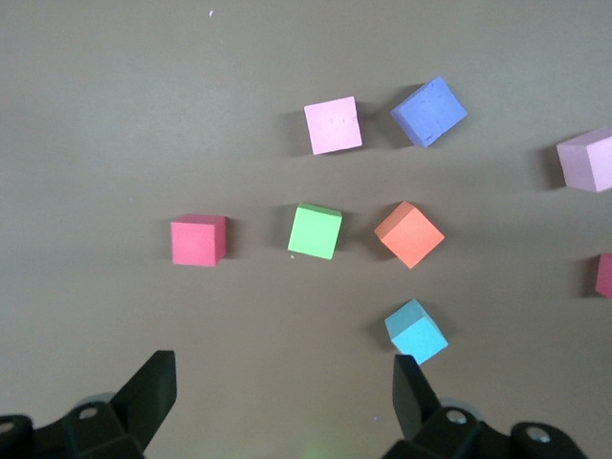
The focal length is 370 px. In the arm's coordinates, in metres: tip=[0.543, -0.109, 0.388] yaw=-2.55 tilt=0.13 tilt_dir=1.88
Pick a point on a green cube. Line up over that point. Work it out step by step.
Green cube: at (316, 229)
Where the gripper would land: (309, 228)
Error right in the image ≈ 0.008 m
Error up in the image ≈ -0.002 m
Image right, in the arm's axes = (cos(yaw), sin(yaw)) = (cos(-2.55), sin(-2.55)) = (-0.830, -0.558)
Image up, in the arm's axes = (-sin(yaw), cos(yaw)) = (0.558, -0.830)
Move = error right × image right + error up × image up = 0.008 × (-0.830, -0.558) + (-0.002) × (0.558, -0.830) = (-0.008, -0.003) m
Target = tip + move = (0.543, -0.109) + (-0.008, -0.003) = (0.535, -0.112) m
Distance to move = √((-0.008)² + (-0.003)²) = 0.009 m
Lined up before moving (within 0.02 m)? 0.009 < 0.02, so yes
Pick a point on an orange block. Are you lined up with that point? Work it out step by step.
Orange block: at (411, 236)
Where the gripper would land: (309, 228)
Error right in the image ≈ 0.134 m
Error up in the image ≈ -0.014 m
Image right, in the arm's axes = (cos(yaw), sin(yaw)) = (cos(-2.55), sin(-2.55)) = (-0.830, -0.558)
Image up, in the arm's axes = (-sin(yaw), cos(yaw)) = (0.558, -0.830)
Move = error right × image right + error up × image up = 0.134 × (-0.830, -0.558) + (-0.014) × (0.558, -0.830) = (-0.119, -0.063) m
Target = tip + move = (0.543, -0.109) + (-0.119, -0.063) = (0.424, -0.172) m
Distance to move = √((-0.119)² + (-0.063)²) = 0.135 m
Lined up (within 0.02 m)? 0.135 ≥ 0.02, so no
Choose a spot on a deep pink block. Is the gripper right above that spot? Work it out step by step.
Deep pink block: at (198, 234)
Where the gripper would land: (309, 228)
Error right in the image ≈ -0.149 m
Error up in the image ≈ -0.007 m
Image right, in the arm's axes = (cos(yaw), sin(yaw)) = (cos(-2.55), sin(-2.55)) = (-0.830, -0.558)
Image up, in the arm's axes = (-sin(yaw), cos(yaw)) = (0.558, -0.830)
Move = error right × image right + error up × image up = -0.149 × (-0.830, -0.558) + (-0.007) × (0.558, -0.830) = (0.120, 0.089) m
Target = tip + move = (0.543, -0.109) + (0.120, 0.089) = (0.663, -0.020) m
Distance to move = √(0.120² + 0.089²) = 0.149 m
Lined up (within 0.02 m)? 0.149 ≥ 0.02, so no
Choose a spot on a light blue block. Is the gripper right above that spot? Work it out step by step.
Light blue block: at (432, 110)
Where the gripper would land: (309, 228)
Error right in the image ≈ 0.154 m
Error up in the image ≈ 0.145 m
Image right, in the arm's axes = (cos(yaw), sin(yaw)) = (cos(-2.55), sin(-2.55)) = (-0.830, -0.558)
Image up, in the arm's axes = (-sin(yaw), cos(yaw)) = (0.558, -0.830)
Move = error right × image right + error up × image up = 0.154 × (-0.830, -0.558) + 0.145 × (0.558, -0.830) = (-0.047, -0.206) m
Target = tip + move = (0.543, -0.109) + (-0.047, -0.206) = (0.496, -0.315) m
Distance to move = √((-0.047)² + (-0.206)²) = 0.211 m
Lined up (within 0.02 m)? 0.211 ≥ 0.02, so no
